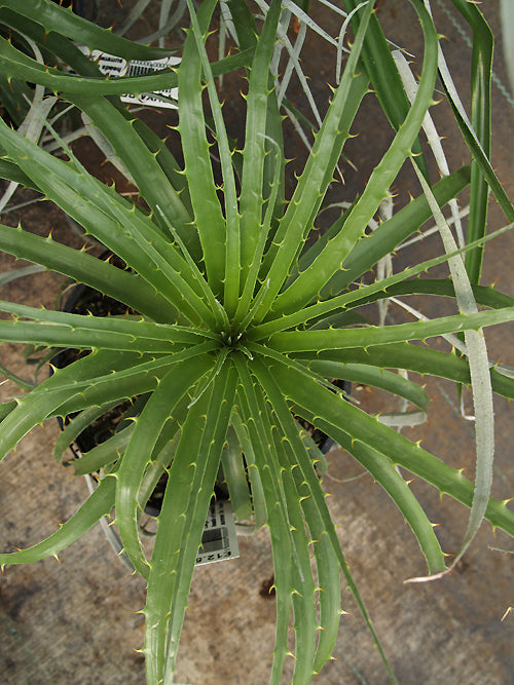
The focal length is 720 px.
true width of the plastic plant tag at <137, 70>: 42mm.
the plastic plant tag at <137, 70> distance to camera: 651mm.
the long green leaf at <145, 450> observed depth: 471mm.
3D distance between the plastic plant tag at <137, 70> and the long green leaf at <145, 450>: 365mm.
